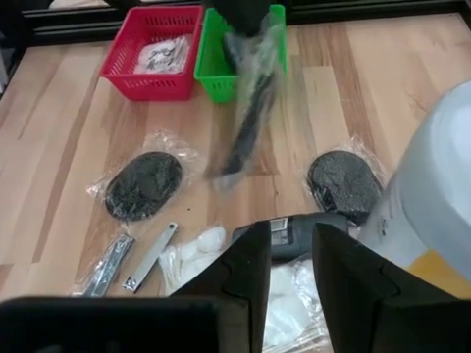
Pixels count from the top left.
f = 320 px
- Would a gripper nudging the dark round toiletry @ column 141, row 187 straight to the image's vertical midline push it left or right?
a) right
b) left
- a
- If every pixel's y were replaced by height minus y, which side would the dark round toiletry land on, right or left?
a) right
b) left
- b
